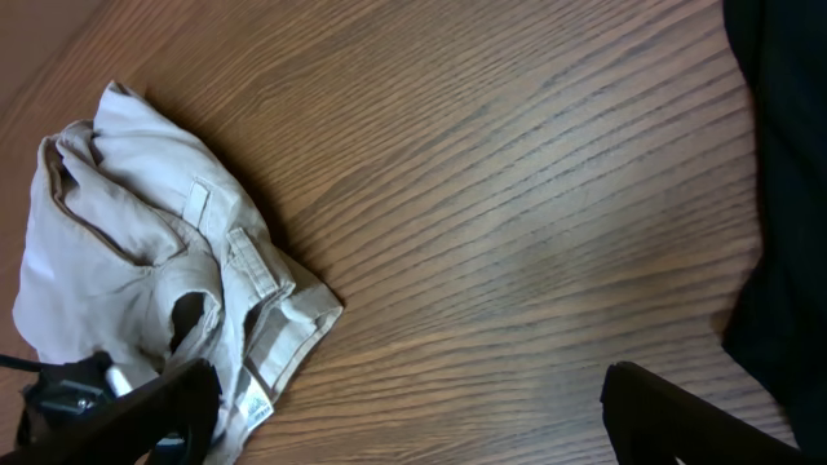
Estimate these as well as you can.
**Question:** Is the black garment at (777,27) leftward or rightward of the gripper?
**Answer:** Right.

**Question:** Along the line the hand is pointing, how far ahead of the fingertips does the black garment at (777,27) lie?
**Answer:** 0.13 m.

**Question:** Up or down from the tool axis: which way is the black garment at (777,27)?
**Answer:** Up.

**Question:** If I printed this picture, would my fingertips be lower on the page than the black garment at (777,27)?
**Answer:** Yes.

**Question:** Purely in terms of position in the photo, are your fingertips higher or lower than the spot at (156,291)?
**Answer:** Lower.

